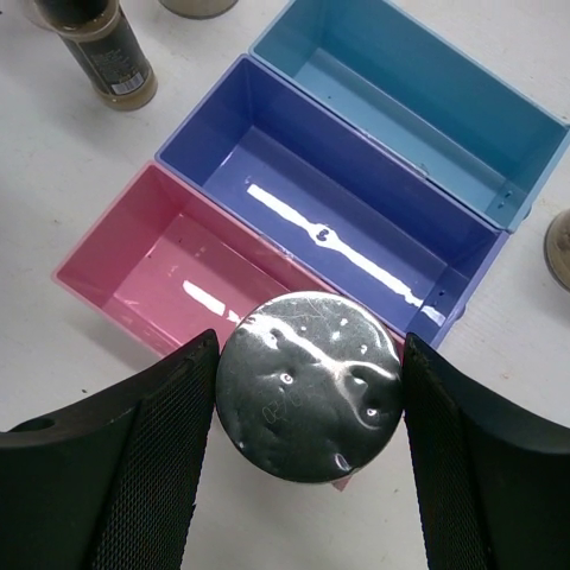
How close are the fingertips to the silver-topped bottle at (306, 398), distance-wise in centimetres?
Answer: 2.4 centimetres
